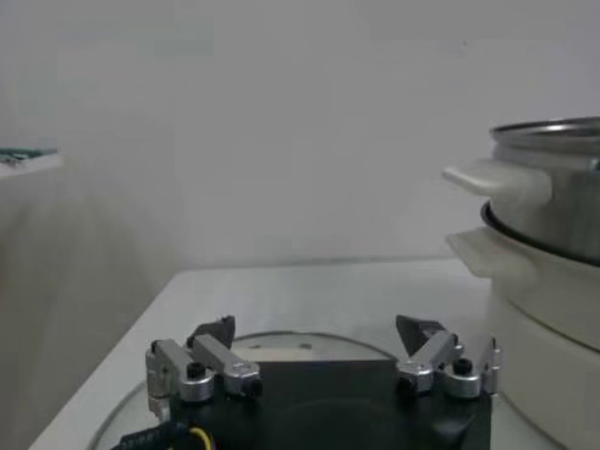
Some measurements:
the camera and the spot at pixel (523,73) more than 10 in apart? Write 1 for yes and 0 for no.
1

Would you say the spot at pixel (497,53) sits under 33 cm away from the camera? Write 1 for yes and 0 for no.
0

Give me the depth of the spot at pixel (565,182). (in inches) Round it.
10 in

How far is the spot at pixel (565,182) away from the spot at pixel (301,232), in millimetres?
447 mm

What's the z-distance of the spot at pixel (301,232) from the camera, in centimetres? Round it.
66 cm

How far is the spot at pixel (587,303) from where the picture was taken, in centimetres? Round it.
24 cm

